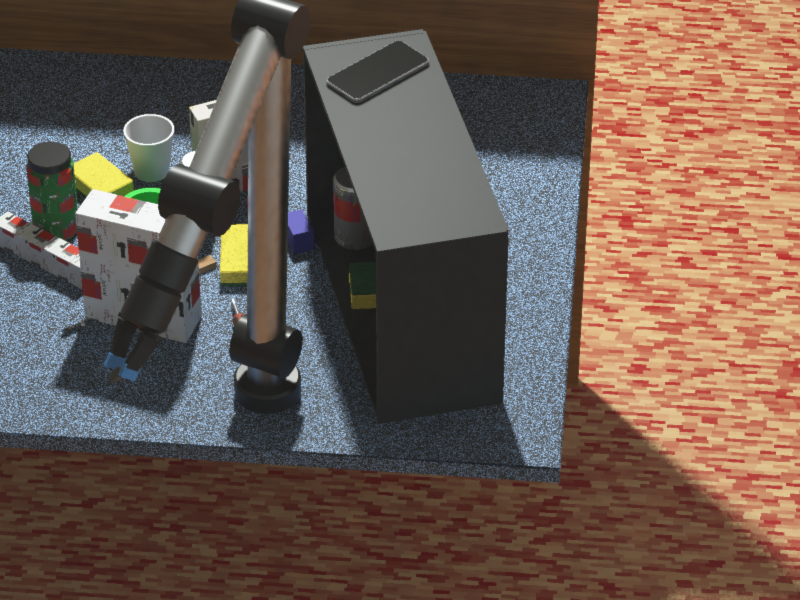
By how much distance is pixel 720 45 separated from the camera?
6.15 meters

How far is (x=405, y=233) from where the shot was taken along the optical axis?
13.468ft

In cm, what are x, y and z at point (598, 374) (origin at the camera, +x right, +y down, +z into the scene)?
(36.1, 13.5, 538.8)

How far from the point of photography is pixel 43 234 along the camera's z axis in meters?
4.54

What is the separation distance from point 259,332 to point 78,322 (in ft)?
1.16

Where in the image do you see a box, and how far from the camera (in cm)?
(40, 248), 452.4 cm

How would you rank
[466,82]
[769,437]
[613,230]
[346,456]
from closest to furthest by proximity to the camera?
[346,456] < [466,82] < [769,437] < [613,230]

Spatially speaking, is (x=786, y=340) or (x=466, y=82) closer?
(x=466, y=82)

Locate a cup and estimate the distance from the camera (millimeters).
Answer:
(150, 146), 4650 millimeters

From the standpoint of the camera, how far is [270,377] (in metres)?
4.28

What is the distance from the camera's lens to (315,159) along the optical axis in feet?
14.99

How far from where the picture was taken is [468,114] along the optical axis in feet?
15.90

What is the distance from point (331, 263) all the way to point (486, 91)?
0.52 metres

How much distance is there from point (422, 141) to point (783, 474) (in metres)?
1.25

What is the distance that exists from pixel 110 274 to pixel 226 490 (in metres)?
0.87

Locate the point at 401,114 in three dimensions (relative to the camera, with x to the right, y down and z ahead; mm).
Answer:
(2, -270, 4310)

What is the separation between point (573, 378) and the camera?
535.5 cm

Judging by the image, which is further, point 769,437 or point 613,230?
point 613,230

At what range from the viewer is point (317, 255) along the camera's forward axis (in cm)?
457.5
